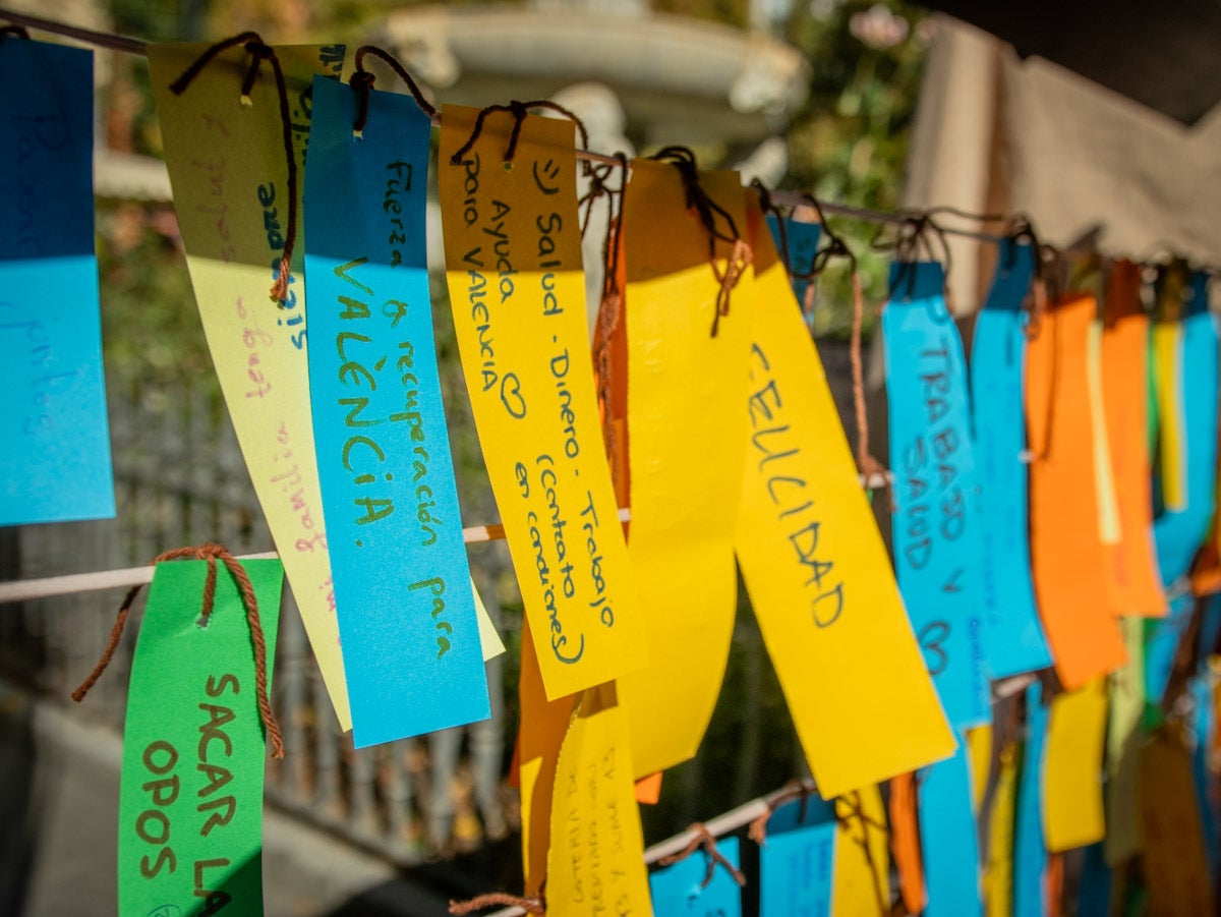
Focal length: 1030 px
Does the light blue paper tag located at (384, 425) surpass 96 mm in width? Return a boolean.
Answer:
False
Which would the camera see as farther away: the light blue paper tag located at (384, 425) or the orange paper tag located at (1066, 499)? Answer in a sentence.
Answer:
Between the light blue paper tag located at (384, 425) and the orange paper tag located at (1066, 499), the greater distance from the camera belongs to the orange paper tag.
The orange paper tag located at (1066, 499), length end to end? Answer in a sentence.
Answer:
The longest visible dimension of the orange paper tag located at (1066, 499) is 193 mm.
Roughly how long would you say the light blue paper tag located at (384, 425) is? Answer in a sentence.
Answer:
Taking its longest dimension, the light blue paper tag located at (384, 425) measures about 200 mm.
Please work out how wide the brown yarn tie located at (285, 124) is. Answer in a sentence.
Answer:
The brown yarn tie located at (285, 124) is roughly 37 mm across.
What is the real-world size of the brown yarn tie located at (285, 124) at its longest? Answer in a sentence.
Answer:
The overall length of the brown yarn tie located at (285, 124) works out to 79 mm.
